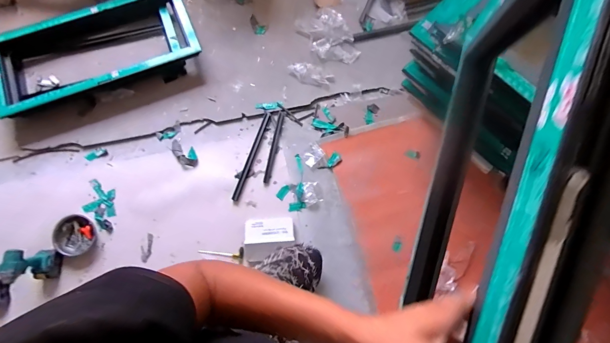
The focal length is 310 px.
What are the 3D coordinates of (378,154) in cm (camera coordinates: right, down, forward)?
(38.2, -9.1, 163.4)

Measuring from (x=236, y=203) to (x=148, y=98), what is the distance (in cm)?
75.4

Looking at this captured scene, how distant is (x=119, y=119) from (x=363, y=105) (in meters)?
1.288

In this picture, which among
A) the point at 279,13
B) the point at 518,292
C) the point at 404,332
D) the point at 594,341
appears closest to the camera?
the point at 518,292

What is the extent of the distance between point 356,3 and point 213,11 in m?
0.850

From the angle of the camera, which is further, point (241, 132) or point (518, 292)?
point (241, 132)

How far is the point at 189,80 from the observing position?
1721 millimetres

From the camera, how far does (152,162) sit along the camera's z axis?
5.215 feet

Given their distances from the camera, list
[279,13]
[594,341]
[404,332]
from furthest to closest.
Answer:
1. [279,13]
2. [594,341]
3. [404,332]

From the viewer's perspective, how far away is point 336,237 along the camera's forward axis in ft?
4.943

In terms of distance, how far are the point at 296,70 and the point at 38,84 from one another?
1.406 meters

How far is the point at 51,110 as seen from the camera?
1583 millimetres

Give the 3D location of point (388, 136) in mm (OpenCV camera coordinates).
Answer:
(439, -183, 1644)

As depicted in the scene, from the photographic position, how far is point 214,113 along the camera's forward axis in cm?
166.3

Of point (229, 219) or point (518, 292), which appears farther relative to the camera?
point (229, 219)

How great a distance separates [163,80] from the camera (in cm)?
168.5

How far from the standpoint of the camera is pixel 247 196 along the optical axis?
5.048ft

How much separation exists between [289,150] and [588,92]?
1.440 m

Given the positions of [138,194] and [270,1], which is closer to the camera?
[138,194]

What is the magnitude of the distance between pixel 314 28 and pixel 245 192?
1026mm

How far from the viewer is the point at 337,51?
177.6cm

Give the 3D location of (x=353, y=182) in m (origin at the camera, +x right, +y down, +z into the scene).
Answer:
(0.245, 0.056, 1.594)

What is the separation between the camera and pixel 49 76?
1.726m
